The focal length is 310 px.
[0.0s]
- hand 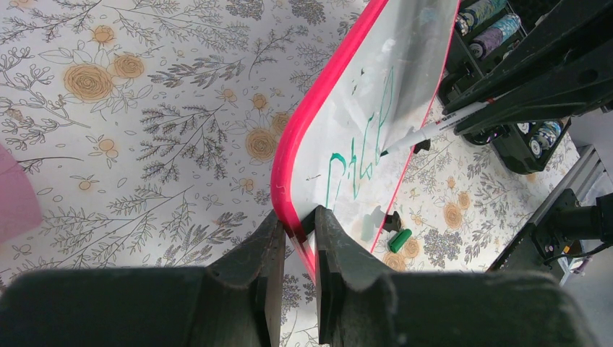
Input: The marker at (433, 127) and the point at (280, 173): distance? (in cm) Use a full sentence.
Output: The segment joining the marker at (433, 127) and the point at (280, 173) has a length of 16.0 cm.
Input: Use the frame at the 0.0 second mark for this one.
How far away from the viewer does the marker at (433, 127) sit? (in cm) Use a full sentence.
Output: The estimated depth of the marker at (433, 127) from the camera is 22.5 cm.
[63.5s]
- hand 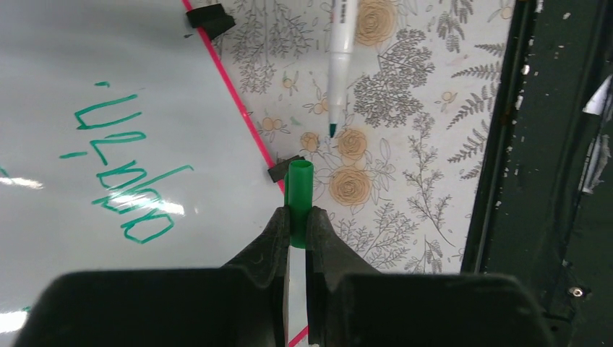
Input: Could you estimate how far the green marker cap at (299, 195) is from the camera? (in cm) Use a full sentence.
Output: The z-distance from the camera to the green marker cap at (299, 195) is 13.6 cm.
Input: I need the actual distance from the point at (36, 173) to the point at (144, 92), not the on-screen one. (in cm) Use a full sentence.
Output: distance from the point at (36, 173) to the point at (144, 92) is roughly 8.7 cm
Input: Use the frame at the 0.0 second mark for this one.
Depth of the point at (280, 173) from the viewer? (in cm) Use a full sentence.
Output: The range from the camera to the point at (280, 173) is 10.6 cm.
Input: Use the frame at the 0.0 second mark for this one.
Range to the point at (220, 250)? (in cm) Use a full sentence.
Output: From where the picture was taken, the point at (220, 250) is about 32.3 cm away.
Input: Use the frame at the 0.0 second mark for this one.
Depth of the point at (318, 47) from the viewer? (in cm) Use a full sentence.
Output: Measured from the camera, the point at (318, 47) is 44.1 cm away.
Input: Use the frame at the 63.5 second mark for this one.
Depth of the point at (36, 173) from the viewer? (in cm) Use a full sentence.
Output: From the lens, the point at (36, 173) is about 19.6 cm away.
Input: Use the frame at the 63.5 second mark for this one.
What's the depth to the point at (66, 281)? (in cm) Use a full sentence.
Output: The camera is separated from the point at (66, 281) by 3.3 cm.
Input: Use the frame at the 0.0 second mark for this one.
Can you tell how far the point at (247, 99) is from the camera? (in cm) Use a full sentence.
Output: From where the picture was taken, the point at (247, 99) is about 37.3 cm away.
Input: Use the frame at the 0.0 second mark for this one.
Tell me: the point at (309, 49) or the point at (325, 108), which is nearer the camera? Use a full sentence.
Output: Of the point at (325, 108) and the point at (309, 49), the one nearer the lens is the point at (325, 108).
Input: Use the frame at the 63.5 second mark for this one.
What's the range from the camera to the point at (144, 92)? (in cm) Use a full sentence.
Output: The point at (144, 92) appears at a camera distance of 23.5 cm.
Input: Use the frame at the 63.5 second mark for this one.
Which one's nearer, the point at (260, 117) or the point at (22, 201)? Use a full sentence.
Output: Of the two, the point at (260, 117) and the point at (22, 201), the one nearest the camera is the point at (22, 201).
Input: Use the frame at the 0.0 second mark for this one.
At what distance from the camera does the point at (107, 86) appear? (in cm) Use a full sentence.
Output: The point at (107, 86) lies at roughly 30.8 cm from the camera.
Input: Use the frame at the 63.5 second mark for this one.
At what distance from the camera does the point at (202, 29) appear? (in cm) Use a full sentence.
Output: Seen from the camera, the point at (202, 29) lies at a depth of 26.4 cm.
